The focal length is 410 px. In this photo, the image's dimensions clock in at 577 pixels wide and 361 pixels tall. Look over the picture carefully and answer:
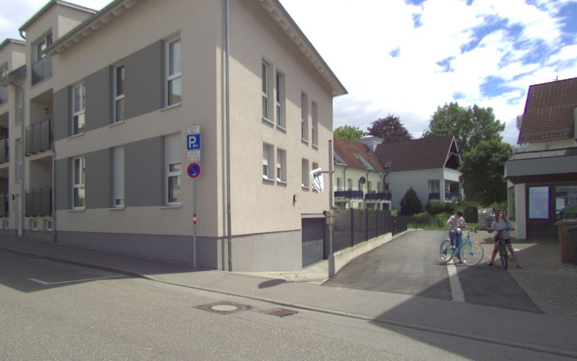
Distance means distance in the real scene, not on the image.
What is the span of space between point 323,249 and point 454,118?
5688 centimetres

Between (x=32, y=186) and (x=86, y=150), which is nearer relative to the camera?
(x=86, y=150)

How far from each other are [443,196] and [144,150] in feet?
150

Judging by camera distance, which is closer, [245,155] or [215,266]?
[215,266]

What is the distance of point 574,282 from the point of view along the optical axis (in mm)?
7766

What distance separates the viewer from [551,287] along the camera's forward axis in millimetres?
7536

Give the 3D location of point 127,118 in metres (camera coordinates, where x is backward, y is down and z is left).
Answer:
(-13.64, -2.04, 5.44)

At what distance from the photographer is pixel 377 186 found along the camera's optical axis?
182 feet

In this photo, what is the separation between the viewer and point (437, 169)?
52337mm

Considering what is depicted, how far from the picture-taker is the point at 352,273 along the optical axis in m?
9.51

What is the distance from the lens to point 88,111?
15294 mm

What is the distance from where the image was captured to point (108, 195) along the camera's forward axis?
46.7 feet

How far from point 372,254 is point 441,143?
152 ft

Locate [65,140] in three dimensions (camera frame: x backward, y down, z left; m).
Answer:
(-16.55, -1.63, 9.28)

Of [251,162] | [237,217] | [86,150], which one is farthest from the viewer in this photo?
[86,150]

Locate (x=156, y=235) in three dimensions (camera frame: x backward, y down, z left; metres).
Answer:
(-12.35, 1.65, 4.05)

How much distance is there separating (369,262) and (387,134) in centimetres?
7175

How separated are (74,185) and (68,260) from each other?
16.9ft

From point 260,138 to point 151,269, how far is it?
5.46 meters

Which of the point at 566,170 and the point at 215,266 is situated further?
the point at 566,170

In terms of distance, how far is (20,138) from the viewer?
2006 centimetres

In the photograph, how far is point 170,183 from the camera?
12571 millimetres

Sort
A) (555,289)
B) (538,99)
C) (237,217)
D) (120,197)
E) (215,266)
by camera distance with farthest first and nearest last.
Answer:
(538,99)
(120,197)
(237,217)
(215,266)
(555,289)
